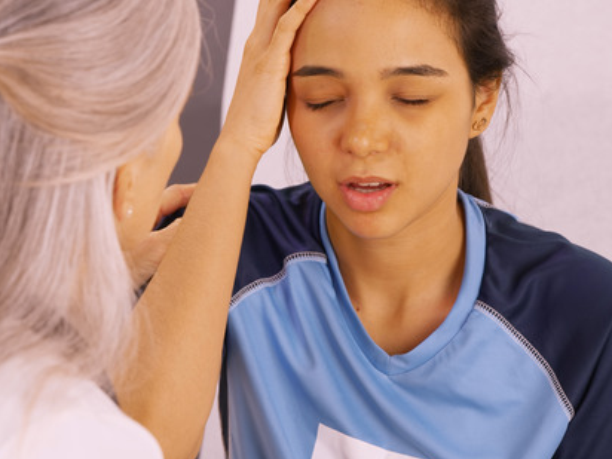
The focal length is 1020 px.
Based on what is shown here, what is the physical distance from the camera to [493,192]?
136cm

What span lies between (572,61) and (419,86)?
50 centimetres

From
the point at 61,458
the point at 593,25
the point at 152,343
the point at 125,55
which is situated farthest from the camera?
the point at 593,25

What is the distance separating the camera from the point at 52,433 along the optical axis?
0.53m

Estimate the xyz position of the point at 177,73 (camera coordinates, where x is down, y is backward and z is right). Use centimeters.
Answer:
(-10, -68, -9)

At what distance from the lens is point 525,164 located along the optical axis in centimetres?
135

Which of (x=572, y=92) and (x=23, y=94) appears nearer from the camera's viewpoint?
(x=23, y=94)

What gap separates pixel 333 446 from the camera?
37.4 inches

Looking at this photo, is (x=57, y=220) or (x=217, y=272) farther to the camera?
(x=217, y=272)

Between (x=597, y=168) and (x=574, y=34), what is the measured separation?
6.9 inches

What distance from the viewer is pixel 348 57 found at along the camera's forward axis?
0.90m

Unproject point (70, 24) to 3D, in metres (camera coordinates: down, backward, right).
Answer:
(-0.12, -0.61, -0.14)

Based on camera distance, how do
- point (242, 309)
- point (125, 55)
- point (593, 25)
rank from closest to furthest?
1. point (125, 55)
2. point (242, 309)
3. point (593, 25)

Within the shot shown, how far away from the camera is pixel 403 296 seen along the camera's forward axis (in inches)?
39.6

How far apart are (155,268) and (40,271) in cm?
41

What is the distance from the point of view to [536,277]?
93 centimetres

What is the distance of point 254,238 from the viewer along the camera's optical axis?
1044 mm

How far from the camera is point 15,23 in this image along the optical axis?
1.96ft

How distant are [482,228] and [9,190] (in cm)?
52

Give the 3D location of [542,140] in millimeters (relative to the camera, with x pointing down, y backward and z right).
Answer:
(-115, -1338, 306)

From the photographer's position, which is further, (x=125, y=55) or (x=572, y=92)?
(x=572, y=92)

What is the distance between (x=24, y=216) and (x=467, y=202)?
0.52m

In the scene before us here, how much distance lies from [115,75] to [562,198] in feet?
2.76
